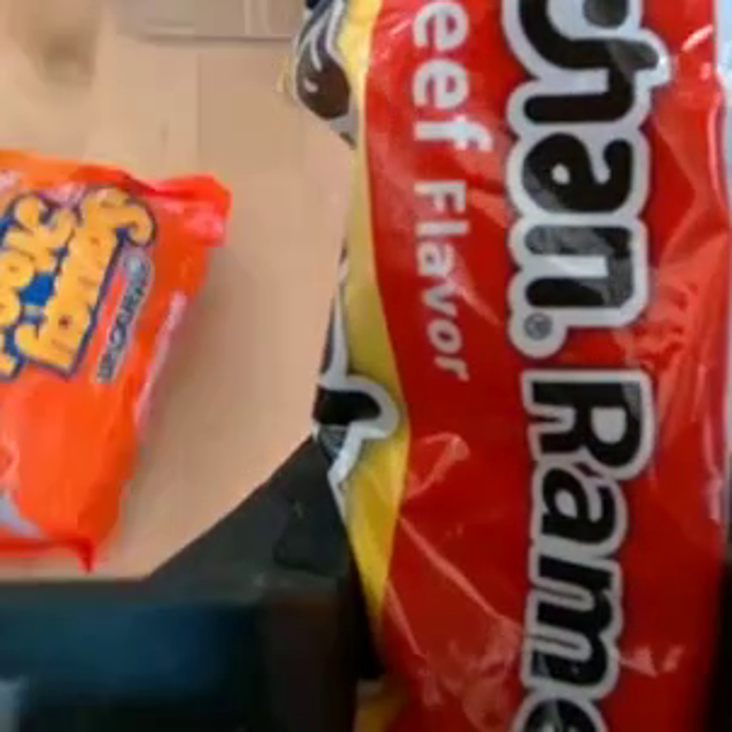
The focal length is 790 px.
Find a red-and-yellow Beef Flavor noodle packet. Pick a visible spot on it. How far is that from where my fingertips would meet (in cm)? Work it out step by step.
Where the fingertips would meet: at (459, 428), depth ~ 10.9 cm
Red-and-yellow Beef Flavor noodle packet: at (546, 224), depth ~ 6.3 cm
Ahead = object depth - fingertip depth = 6.3 - 10.9 = -4.6 cm
Right of the fingertips ~ 0.3 cm
Down from the fingertips ~ -2.4 cm
Distance = sqrt(ahead**2 + right**2 + down**2) = sqrt((-4.6)**2 + 0.3**2 + (-2.4)**2) = 5.2 cm
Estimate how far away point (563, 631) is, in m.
0.07
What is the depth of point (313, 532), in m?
0.07
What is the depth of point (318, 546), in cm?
6.3
